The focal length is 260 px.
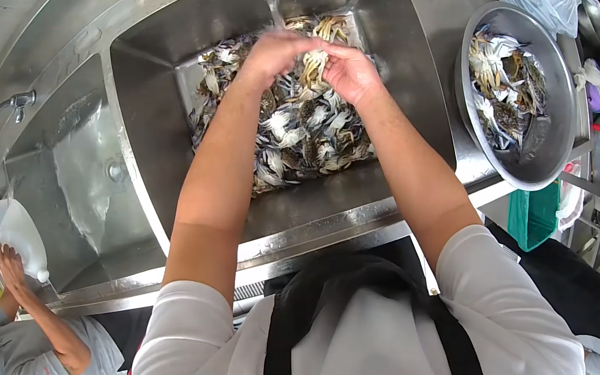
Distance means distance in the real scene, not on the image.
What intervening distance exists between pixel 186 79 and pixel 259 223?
528 millimetres

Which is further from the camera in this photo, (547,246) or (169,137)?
(547,246)

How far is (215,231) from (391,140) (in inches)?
10.39

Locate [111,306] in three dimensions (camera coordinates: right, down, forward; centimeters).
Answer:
(-52.1, 30.9, 52.1)

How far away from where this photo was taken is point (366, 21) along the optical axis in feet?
2.20

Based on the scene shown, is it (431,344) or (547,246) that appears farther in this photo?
(547,246)

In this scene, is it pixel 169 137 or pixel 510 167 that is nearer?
pixel 510 167

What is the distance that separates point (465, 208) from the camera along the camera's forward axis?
286mm

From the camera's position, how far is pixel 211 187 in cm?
30.5

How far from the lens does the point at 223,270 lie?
287mm

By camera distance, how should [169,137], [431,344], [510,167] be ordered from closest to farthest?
[431,344] < [510,167] < [169,137]

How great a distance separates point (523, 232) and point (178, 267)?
1.31 meters

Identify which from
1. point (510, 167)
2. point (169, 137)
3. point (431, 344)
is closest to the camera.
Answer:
point (431, 344)

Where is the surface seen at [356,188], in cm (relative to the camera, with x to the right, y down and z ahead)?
(16.4, 0.3, 76.0)

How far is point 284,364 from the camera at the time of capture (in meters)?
0.18

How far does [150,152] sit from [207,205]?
40.6 cm

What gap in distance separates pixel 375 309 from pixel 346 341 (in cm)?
4.6

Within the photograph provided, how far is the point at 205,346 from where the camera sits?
0.607ft

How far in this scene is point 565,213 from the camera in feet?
2.63

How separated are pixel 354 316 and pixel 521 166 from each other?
0.48 m

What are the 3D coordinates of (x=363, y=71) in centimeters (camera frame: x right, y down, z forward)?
(9.7, -18.4, 37.9)

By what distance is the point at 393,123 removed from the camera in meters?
0.36

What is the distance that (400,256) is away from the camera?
530 mm
